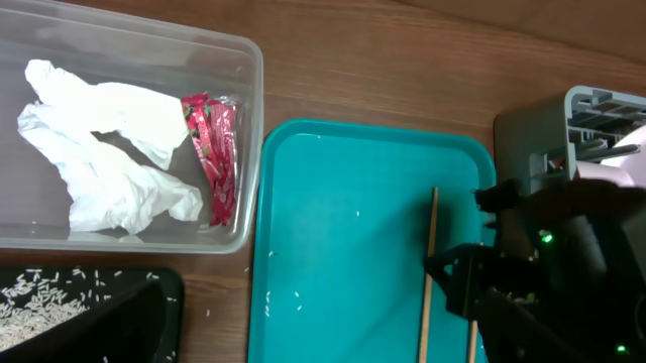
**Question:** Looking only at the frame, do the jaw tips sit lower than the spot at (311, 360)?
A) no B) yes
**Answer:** A) no

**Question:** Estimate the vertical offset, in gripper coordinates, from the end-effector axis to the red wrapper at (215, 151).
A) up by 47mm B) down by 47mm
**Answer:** B) down by 47mm

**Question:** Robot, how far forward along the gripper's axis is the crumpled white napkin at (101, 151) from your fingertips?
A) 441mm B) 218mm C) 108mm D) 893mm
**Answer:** B) 218mm

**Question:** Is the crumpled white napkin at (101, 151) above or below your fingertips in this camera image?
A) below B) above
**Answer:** B) above

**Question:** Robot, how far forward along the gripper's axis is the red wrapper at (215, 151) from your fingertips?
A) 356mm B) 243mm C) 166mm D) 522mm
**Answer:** B) 243mm

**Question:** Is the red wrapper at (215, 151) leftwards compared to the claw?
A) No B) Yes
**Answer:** B) Yes

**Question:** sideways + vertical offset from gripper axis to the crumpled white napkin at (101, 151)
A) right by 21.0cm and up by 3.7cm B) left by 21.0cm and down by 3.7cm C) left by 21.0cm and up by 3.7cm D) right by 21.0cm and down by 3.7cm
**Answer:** B) left by 21.0cm and down by 3.7cm

